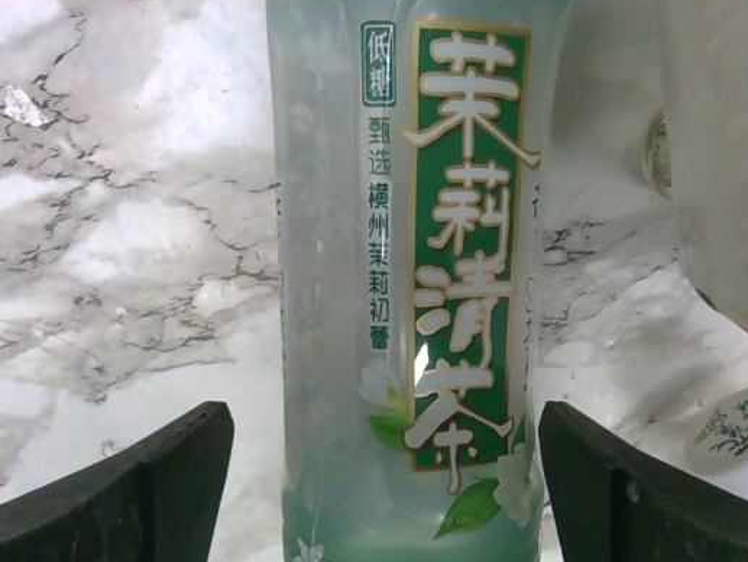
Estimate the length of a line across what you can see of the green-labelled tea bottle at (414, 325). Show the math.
Real size: about 5.2 cm
Edges: (282, 325), (536, 325)
Apparent size = 536 - 282 = 254 px
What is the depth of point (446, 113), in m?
0.110
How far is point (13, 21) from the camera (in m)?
0.167
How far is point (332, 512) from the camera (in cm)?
12.8
